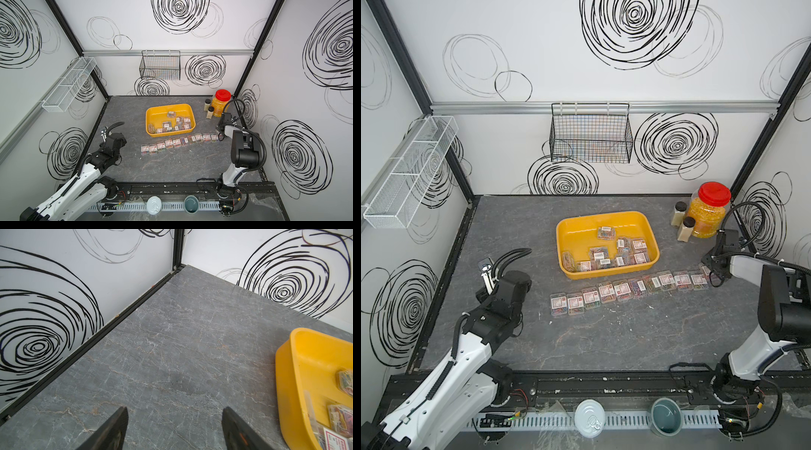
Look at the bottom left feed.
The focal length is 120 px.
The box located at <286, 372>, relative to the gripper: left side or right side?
right

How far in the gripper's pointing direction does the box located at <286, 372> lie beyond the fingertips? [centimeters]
12.3

